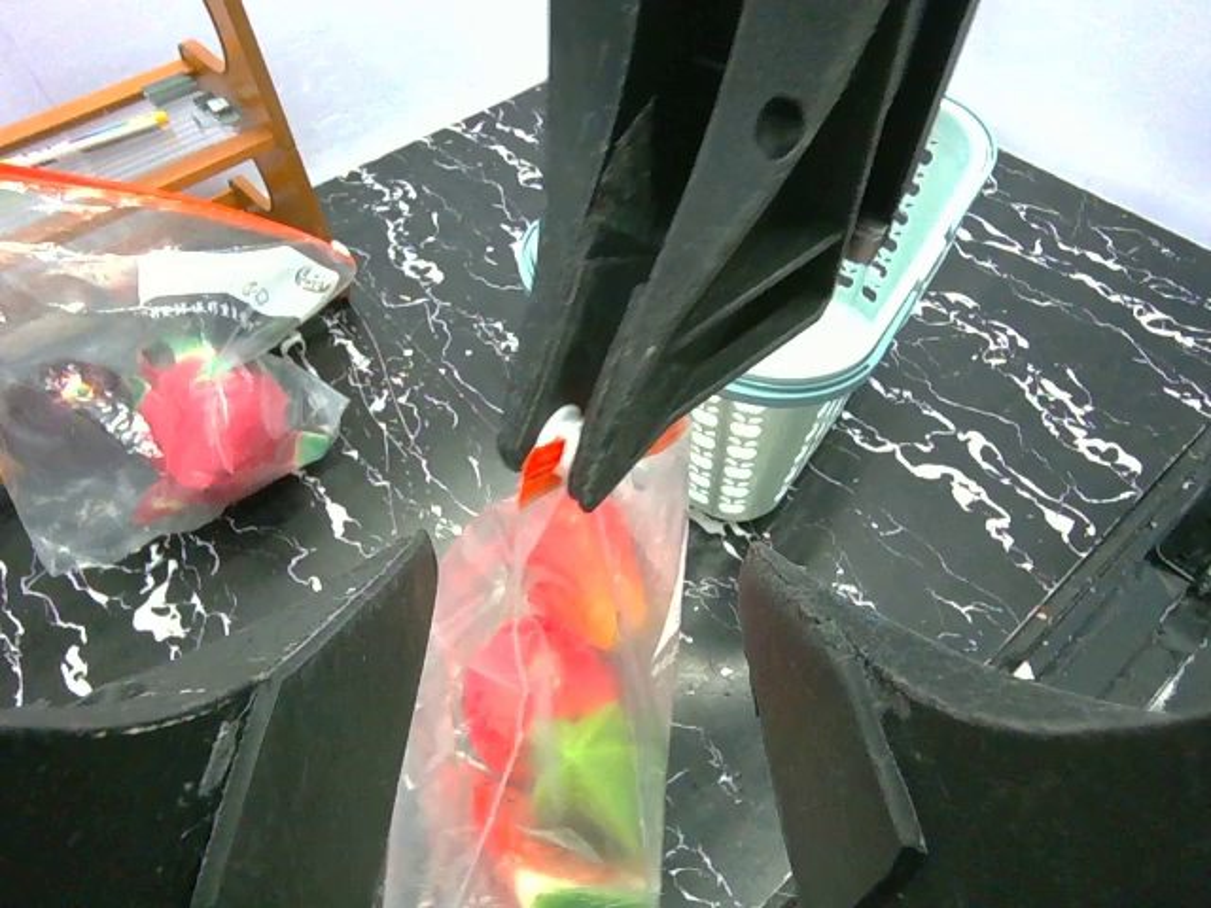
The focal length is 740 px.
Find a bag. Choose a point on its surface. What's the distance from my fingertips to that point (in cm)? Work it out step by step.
Where the fingertips would meet: pixel (582, 554), depth: about 14.9 cm
Bag: pixel (148, 415), depth: about 44.9 cm
Forward = object depth - fingertip depth = 44.9 - 14.9 = 30.0 cm
Right of the fingertips: about -26.9 cm
Down from the fingertips: about -4.6 cm
Distance = sqrt(forward^2 + right^2 + down^2) = sqrt(30.0^2 + (-26.9)^2 + (-4.6)^2) = 40.6 cm
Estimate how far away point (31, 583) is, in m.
0.48
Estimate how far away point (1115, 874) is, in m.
0.05
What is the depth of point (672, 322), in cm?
13.2
